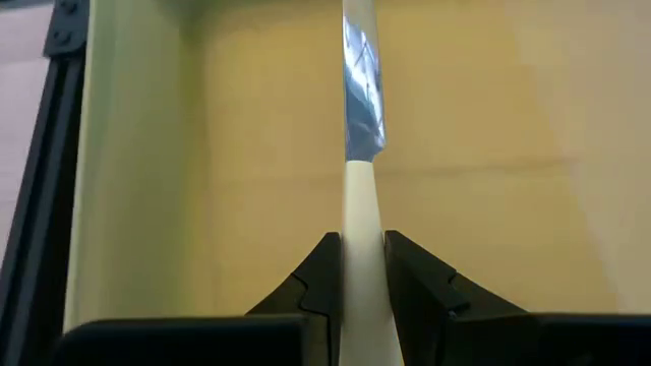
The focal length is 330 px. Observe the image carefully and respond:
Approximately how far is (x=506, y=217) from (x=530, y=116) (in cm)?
5.2

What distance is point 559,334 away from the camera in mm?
35

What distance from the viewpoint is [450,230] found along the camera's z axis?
14.8cm

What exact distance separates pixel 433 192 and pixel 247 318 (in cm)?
13.2

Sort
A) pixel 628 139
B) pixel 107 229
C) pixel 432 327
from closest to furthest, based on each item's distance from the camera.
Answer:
pixel 432 327, pixel 107 229, pixel 628 139

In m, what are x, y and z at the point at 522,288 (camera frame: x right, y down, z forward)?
(0.082, 0.043, 0.138)

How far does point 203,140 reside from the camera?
0.18 meters

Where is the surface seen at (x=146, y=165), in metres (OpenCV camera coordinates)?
(-0.084, -0.010, 0.151)

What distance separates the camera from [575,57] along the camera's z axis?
6.42 inches

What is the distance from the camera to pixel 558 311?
13.4 cm

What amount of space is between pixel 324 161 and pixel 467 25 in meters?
0.11

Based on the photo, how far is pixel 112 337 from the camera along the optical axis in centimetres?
3.6

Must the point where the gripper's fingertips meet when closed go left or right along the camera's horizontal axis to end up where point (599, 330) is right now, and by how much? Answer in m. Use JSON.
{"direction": "right", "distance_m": 0.019}

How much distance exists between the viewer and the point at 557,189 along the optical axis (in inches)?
5.78

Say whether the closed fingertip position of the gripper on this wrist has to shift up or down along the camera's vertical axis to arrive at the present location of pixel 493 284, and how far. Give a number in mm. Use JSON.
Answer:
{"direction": "down", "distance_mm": 23}

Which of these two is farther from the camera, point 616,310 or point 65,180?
point 65,180

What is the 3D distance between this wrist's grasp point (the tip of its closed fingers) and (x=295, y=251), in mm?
53

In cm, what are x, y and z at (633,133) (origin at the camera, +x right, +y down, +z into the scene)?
(13.9, -2.4, 14.9)

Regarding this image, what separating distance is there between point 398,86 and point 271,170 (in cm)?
7.9

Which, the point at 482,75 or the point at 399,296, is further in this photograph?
the point at 482,75

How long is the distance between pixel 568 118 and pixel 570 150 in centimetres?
1.7

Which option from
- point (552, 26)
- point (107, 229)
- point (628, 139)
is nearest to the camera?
point (107, 229)

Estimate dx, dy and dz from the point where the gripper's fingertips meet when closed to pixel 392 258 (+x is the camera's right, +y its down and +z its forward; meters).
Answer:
(0.007, 0.000, -0.022)

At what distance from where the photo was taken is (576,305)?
134 mm

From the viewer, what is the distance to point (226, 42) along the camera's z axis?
0.632ft

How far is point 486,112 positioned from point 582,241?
2.79 inches
